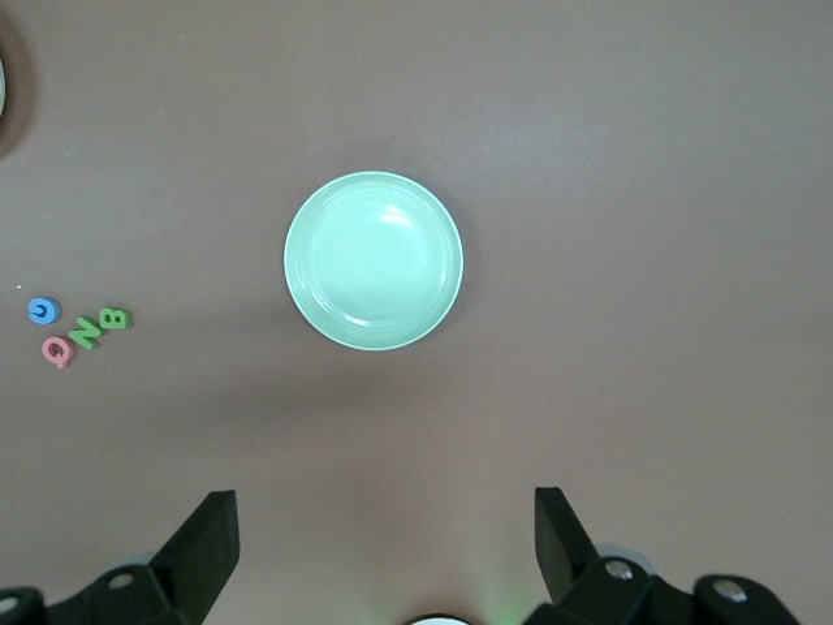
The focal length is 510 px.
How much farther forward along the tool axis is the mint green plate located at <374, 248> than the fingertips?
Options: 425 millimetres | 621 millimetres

425 millimetres

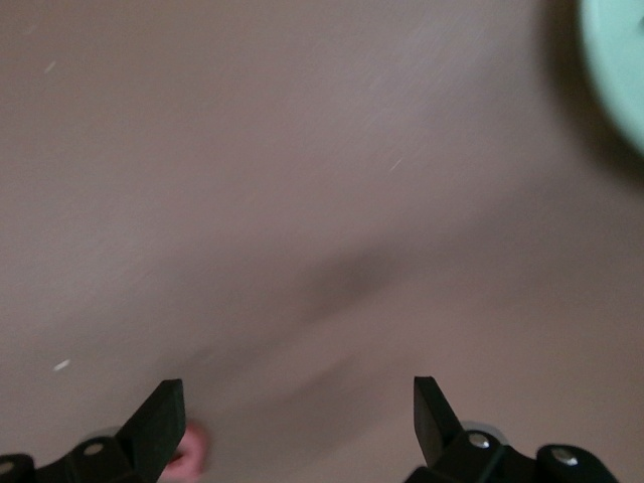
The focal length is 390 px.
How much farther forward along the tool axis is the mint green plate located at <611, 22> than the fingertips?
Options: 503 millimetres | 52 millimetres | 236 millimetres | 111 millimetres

52 millimetres

